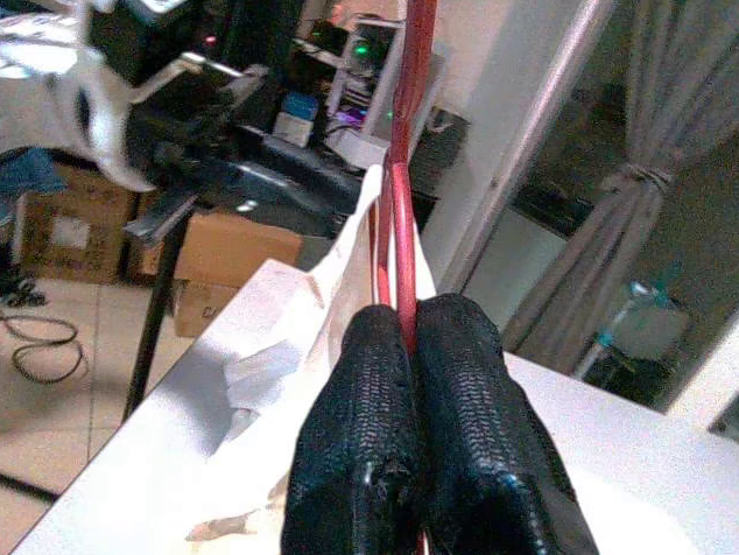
What's the as-the-crow-flies distance from point 136,370 to point 579,301 in centimeters? No need to be exact. Tell me briefly.
About 104 cm.
What's the as-the-crow-flies distance from point 706,78 to point 211,454 in centimeters? No need to be exact. Tell me briefly.
About 133 cm.
What's the as-the-crow-flies distance from point 690,114 to point 169,424 in centimeters? No need to be exact. Tell me briefly.
About 132 cm.
Figure out the depth difference between point 706,78 and the closer point 136,370
Give it in centimeters. No need to be exact. Answer in a sentence.
Point 706,78 is farther by 33 cm.
Depth order question: does point 579,301 come after point 211,454 going away from the camera? Write 1 for yes and 0 for no.
1
Which one is farther, camera-wise: point 690,114 or point 310,223? Tell me briefly.
point 690,114
Is point 169,424 at less than 50 cm from the camera? Write 1 for yes and 0 for no.
1
